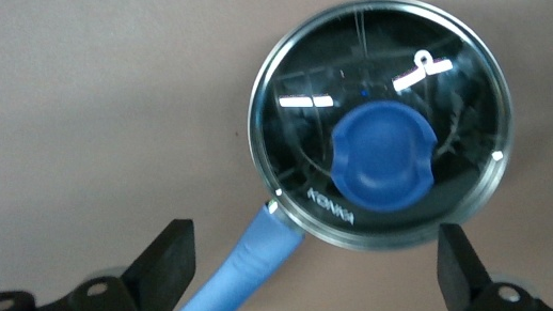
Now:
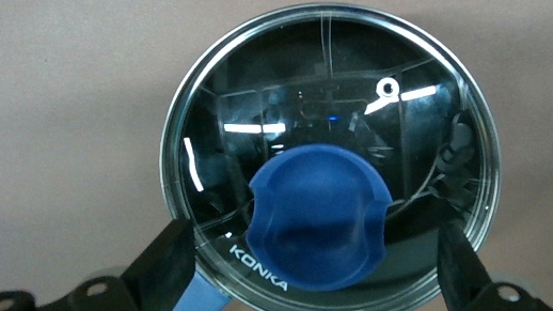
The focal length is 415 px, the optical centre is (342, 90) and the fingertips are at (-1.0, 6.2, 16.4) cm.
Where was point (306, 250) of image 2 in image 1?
[375, 181]
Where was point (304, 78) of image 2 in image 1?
[344, 59]
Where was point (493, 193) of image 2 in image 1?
[507, 142]
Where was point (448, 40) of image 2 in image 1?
[462, 19]
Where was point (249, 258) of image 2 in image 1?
[322, 198]
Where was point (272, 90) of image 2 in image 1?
[318, 71]
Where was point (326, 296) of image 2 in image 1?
[382, 227]
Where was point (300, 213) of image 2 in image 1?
[369, 152]
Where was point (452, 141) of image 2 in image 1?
[473, 98]
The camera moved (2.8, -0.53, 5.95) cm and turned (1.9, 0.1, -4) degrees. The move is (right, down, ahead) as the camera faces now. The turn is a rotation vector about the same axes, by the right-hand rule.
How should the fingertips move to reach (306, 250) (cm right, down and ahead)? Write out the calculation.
Same point in image 1: (375, 181)
Lens distortion: small
Without the rotation = (375, 181) rotated by (-1.9, -0.1, 4) degrees = (368, 198)
Shift in x = 368 - 306 = 62 px
Pixels from centre = 368 - 342 = 26 px
Depth = (focal length · move right - pixels from centre · move ahead) / shift = (415 · 2.8 - 26 · 5.95) / 62 = (1162 - 154.7) / 62 = 1007.3 / 62 = 16.2 cm
Right of the camera = (x - centre x) · depth / focal length = (306 - 342) · 16.2 / 415 = -1.4 cm
Down from the camera = (y - centre y) · depth / focal length = (250 - 90) · 16.2 / 415 = 6.2 cm
From the fingertips = (right, down, depth) - fingertips = (-1.4, 6.2, 16.2) - (-1.0, 6.2, 16.4) = (-0.4, 0.0, -0.2) cm
Between the fingers? yes
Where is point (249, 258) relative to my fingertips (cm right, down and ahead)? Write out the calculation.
Same point in image 1: (322, 198)
Lens distortion: small
Without the rotation = (322, 198) rotated by (-1.9, -0.1, 4) degrees = (313, 211)
Shift in x = 313 - 249 = 64 px
Pixels from centre = 313 - 342 = -29 px
Depth = (focal length · move right - pixels from centre · move ahead) / shift = (415 · 2.8 - (-29) · 5.95) / 64 = (1162 - (-172.55)) / 64 = 1334.55 / 64 = 20.9 cm
Right of the camera = (x - centre x) · depth / focal length = (249 - 342) · 20.9 / 415 = -4.7 cm
Down from the camera = (y - centre y) · depth / focal length = (258 - 90) · 20.9 / 415 = 8.5 cm
From the fingertips = (right, down, depth) - fingertips = (-4.7, 8.5, 20.9) - (-1.0, 6.2, 16.4) = (-3.7, 2.3, 4.5) cm
Between the fingers? no
